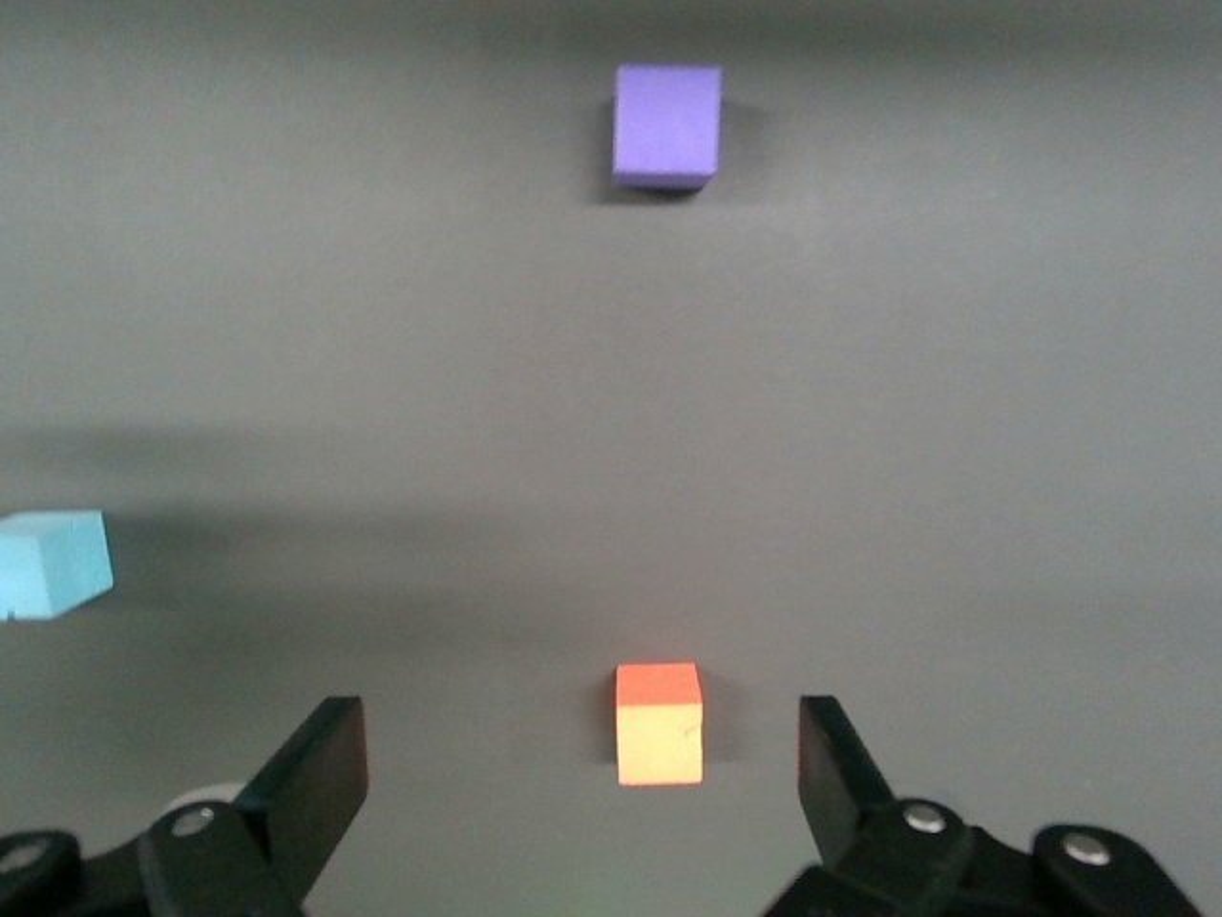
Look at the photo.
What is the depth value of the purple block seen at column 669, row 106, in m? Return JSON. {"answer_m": 0.444}
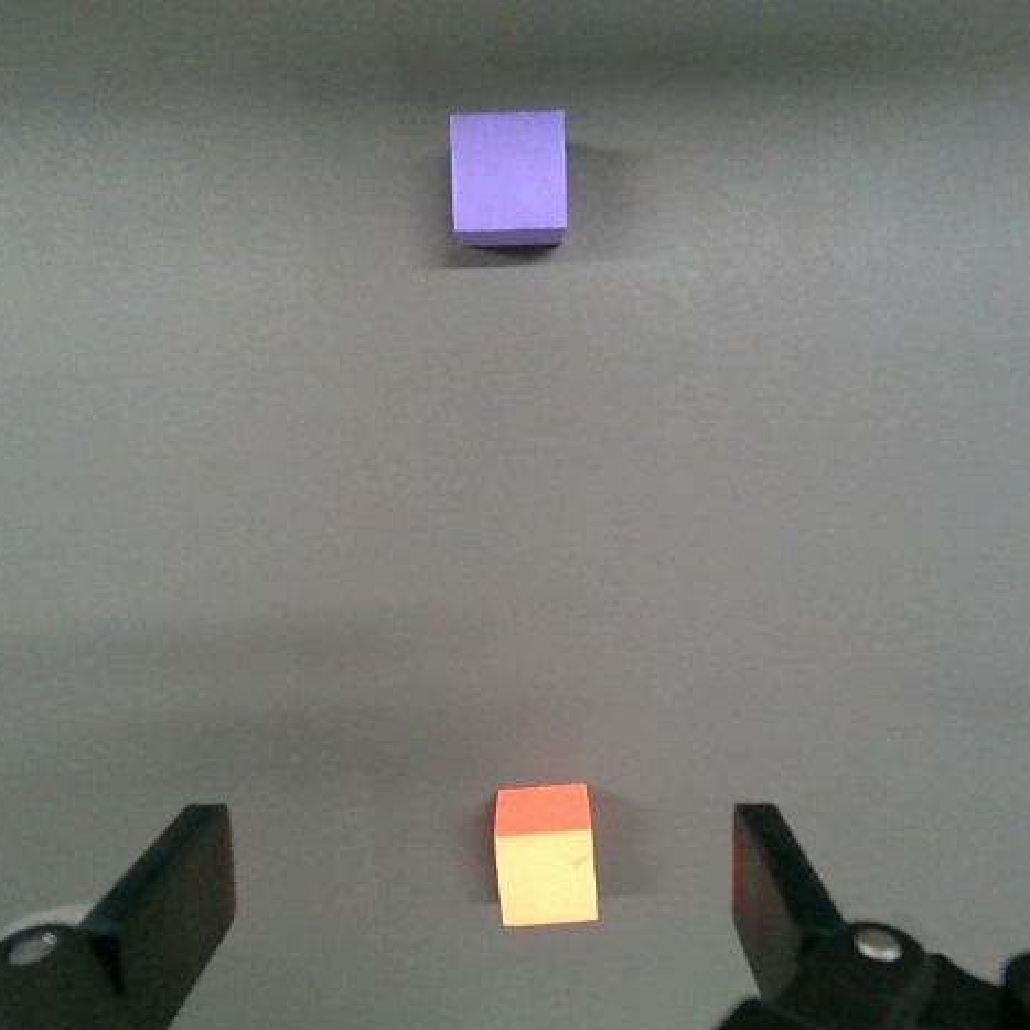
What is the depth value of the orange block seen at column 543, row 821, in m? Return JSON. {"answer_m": 0.538}
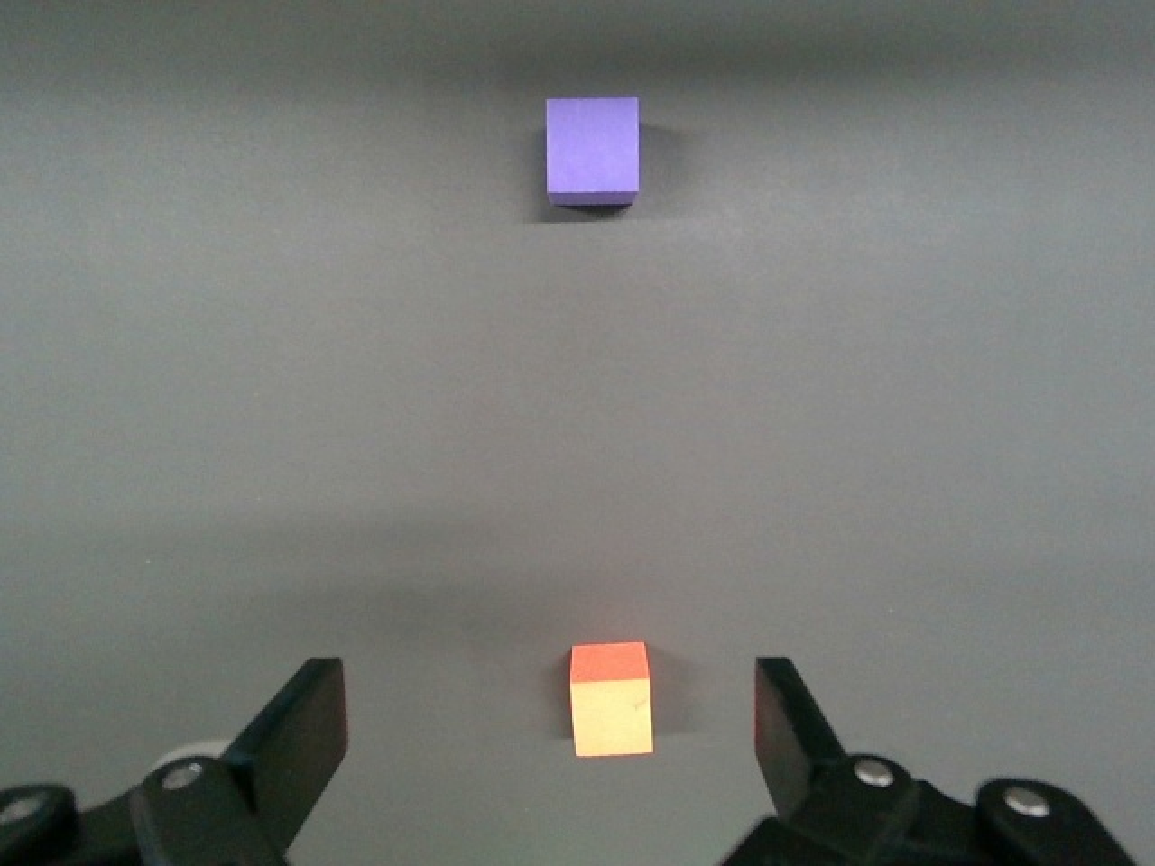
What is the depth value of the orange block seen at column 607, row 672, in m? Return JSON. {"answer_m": 0.542}
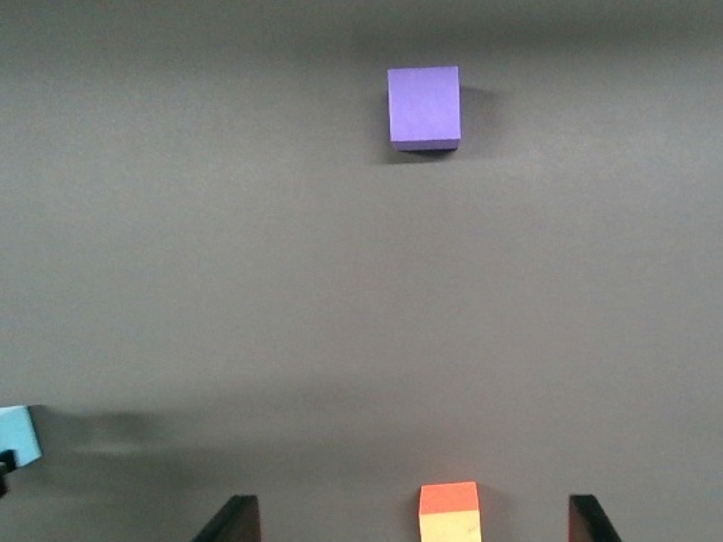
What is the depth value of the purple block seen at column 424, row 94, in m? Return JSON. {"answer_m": 0.456}
